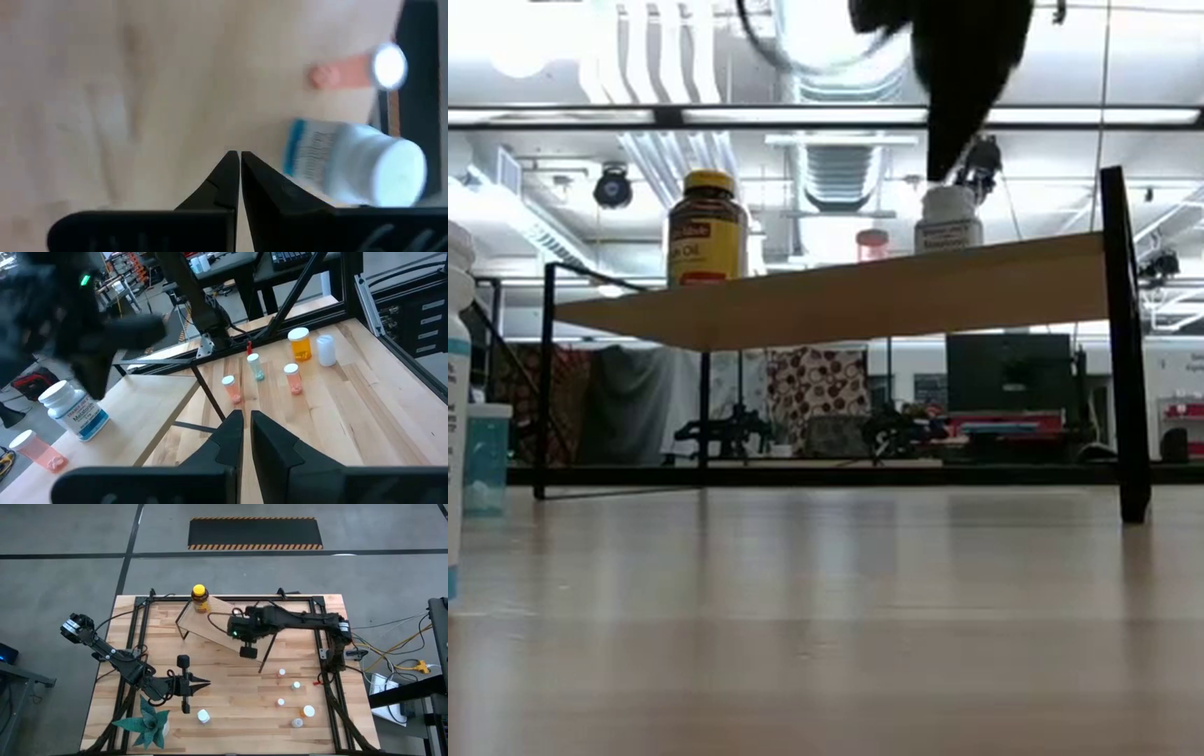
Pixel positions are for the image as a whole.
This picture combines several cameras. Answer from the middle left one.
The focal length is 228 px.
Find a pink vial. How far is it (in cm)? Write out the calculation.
Location: (36, 449)
Endpoints: (34, 461), (45, 443)
Size in the image = sqrt((45 - 34)^2 + (461 - 443)^2) = 21 px
Physical size ≈ 2.6 cm
Depth = focal length * physical size / size in the image = 228 * 2.6 / 21 = 28.2 cm
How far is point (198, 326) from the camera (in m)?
0.593
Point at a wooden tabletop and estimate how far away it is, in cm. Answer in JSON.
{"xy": [392, 420], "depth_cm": 33.2}
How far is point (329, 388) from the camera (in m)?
0.428
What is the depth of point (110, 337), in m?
0.233
